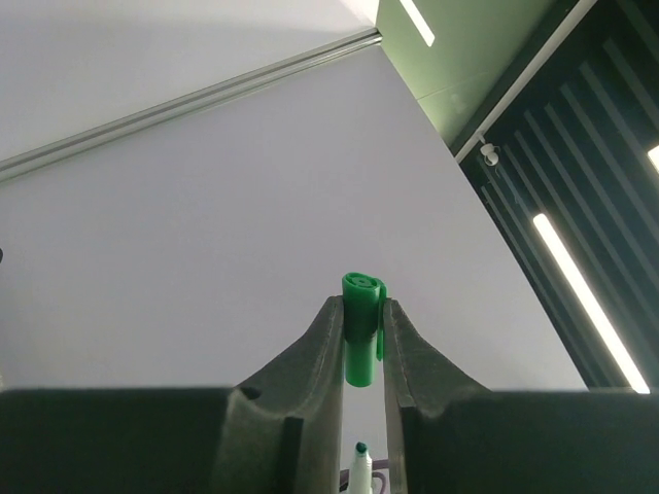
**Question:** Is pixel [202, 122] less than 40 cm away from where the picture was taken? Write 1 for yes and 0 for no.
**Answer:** 0

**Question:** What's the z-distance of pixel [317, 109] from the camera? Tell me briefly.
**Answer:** 99.6 cm or so.

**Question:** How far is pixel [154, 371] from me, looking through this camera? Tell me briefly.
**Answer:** 83.5 cm, roughly.

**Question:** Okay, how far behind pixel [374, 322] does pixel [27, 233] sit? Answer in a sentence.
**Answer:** The gap is 74.1 cm.

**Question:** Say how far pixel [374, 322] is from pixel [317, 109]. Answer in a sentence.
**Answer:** I'd say 91.6 cm.

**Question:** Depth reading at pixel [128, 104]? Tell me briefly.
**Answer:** 90.4 cm or so.

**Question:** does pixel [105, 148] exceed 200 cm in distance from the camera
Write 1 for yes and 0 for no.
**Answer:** 0

